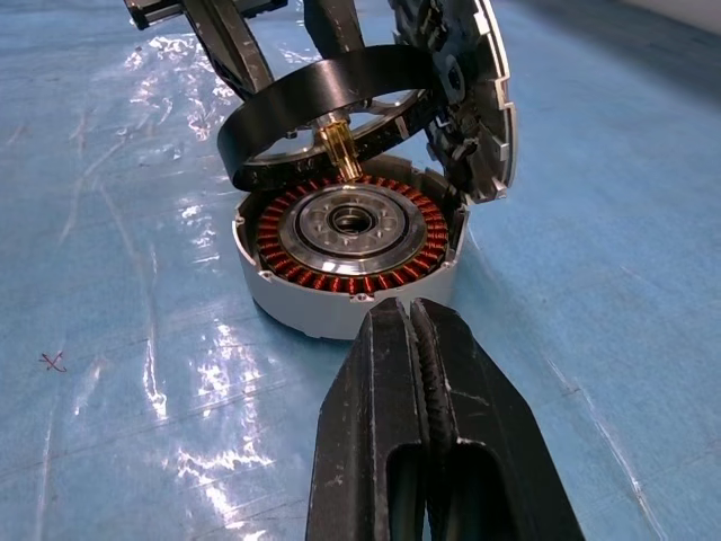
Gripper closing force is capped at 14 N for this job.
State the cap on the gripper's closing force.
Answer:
14 N
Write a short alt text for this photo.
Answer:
Gripper facing an opened motor on a blue surface
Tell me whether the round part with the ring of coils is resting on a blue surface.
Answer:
Yes, it is resting on a blue surface.
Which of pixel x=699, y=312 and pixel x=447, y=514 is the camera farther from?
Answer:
pixel x=699, y=312
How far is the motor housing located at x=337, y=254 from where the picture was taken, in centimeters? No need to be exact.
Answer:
roughly 16 cm
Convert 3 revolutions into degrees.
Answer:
3 revolutions equal 1080 degrees.
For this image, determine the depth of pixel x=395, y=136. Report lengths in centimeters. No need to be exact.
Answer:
roughly 17 cm
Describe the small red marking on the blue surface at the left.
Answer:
A small hand-drawn X
